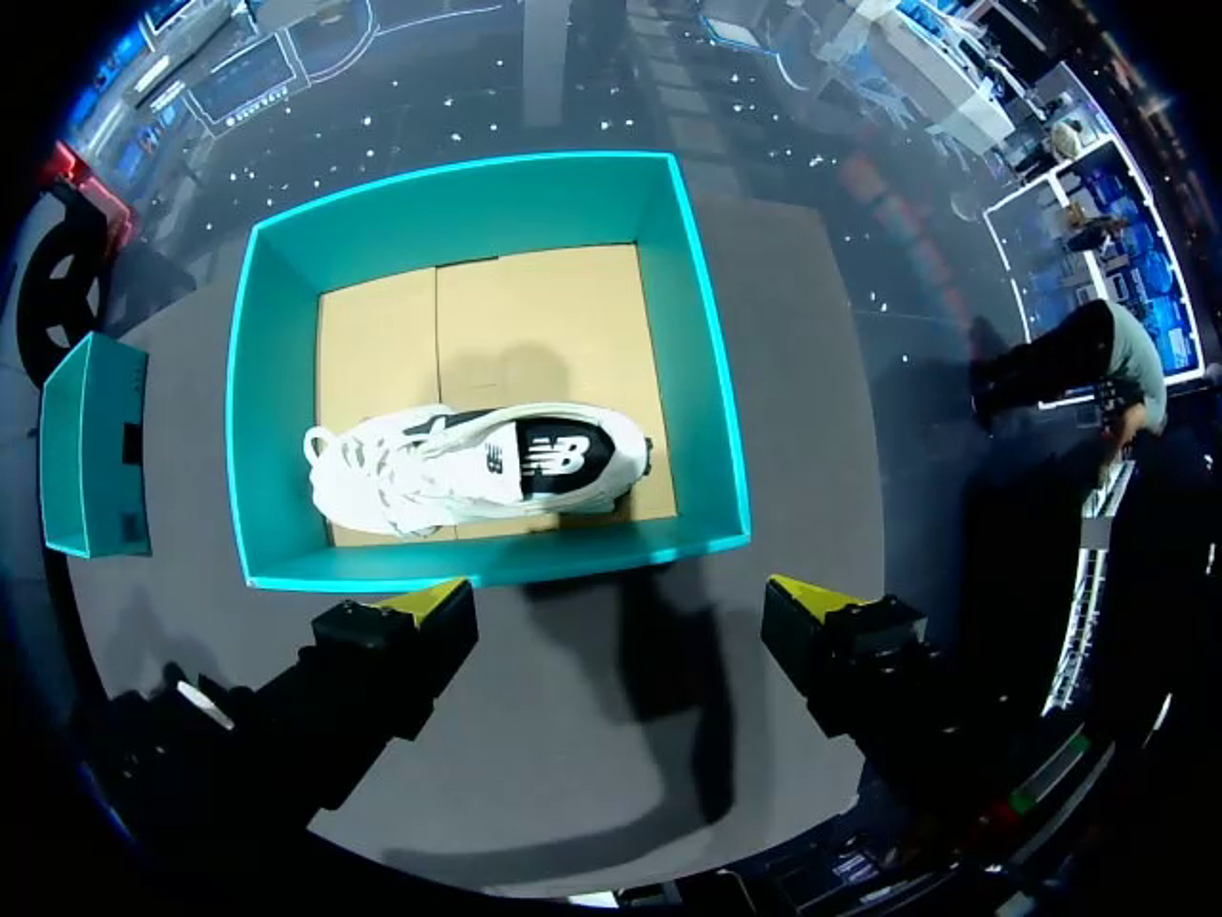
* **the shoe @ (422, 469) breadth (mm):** 74
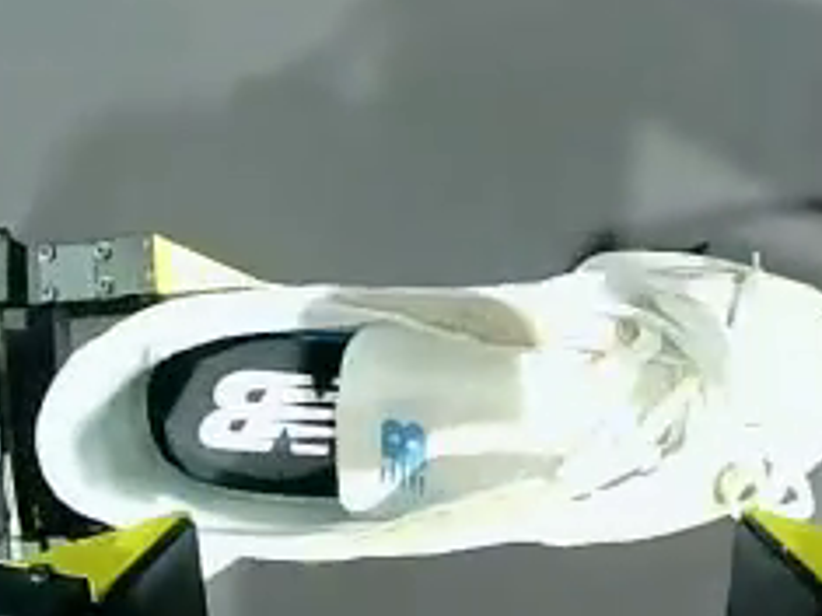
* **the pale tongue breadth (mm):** 44
